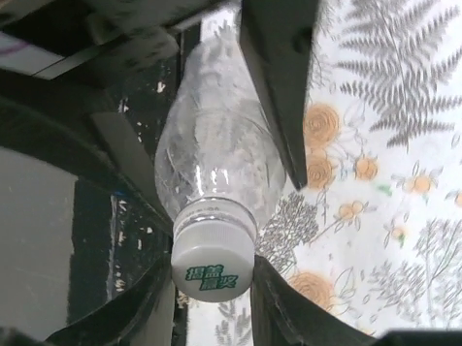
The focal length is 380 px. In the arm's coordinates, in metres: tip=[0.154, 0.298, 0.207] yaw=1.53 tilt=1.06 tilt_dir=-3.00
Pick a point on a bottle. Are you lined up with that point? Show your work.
Bottle: at (220, 176)
Going straight down, the gripper lands at: (214, 264)
Offset right in the picture: about 0.005 m
Offset up in the picture: about 0.033 m
Picture right, in the arm's axes = (cos(yaw), sin(yaw)) = (cos(1.53), sin(1.53)) = (0.041, 0.999)
Picture up, in the arm's axes = (-sin(yaw), cos(yaw)) = (-0.999, 0.041)
Move = offset right * picture right + offset up * picture up = 0.005 * (0.041, 0.999) + 0.033 * (-0.999, 0.041) = (-0.033, 0.006) m
New position = tip + move = (0.154, 0.298) + (-0.033, 0.006) = (0.121, 0.304) m
Distance to move = sqrt((-0.033)^2 + 0.006^2) = 0.034 m
Lined up (within 0.02 m)? 0.034 >= 0.02, so no
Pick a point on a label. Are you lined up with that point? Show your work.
Label: at (212, 278)
Going straight down, the gripper lands at: (214, 264)
Offset right in the picture: about 0.005 m
Offset up in the picture: about -0.006 m
Picture right, in the arm's axes = (cos(yaw), sin(yaw)) = (cos(1.53), sin(1.53)) = (0.041, 0.999)
Picture up, in the arm's axes = (-sin(yaw), cos(yaw)) = (-0.999, 0.041)
Move = offset right * picture right + offset up * picture up = 0.005 * (0.041, 0.999) + (-0.006) * (-0.999, 0.041) = (0.006, 0.005) m
New position = tip + move = (0.154, 0.298) + (0.006, 0.005) = (0.160, 0.303) m
Distance to move = sqrt(0.006^2 + 0.005^2) = 0.008 m
Lined up (within 0.02 m)? 0.008 < 0.02, so yes
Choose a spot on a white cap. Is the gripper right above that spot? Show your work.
White cap: at (212, 250)
Going straight down, the gripper lands at: (214, 264)
Offset right in the picture: about 0.008 m
Offset up in the picture: about 0.003 m
Picture right, in the arm's axes = (cos(yaw), sin(yaw)) = (cos(1.53), sin(1.53)) = (0.041, 0.999)
Picture up, in the arm's axes = (-sin(yaw), cos(yaw)) = (-0.999, 0.041)
Move = offset right * picture right + offset up * picture up = 0.008 * (0.041, 0.999) + 0.003 * (-0.999, 0.041) = (-0.003, 0.008) m
New position = tip + move = (0.154, 0.298) + (-0.003, 0.008) = (0.151, 0.306) m
Distance to move = sqrt((-0.003)^2 + 0.008^2) = 0.009 m
Lined up (within 0.02 m)? 0.009 < 0.02, so yes
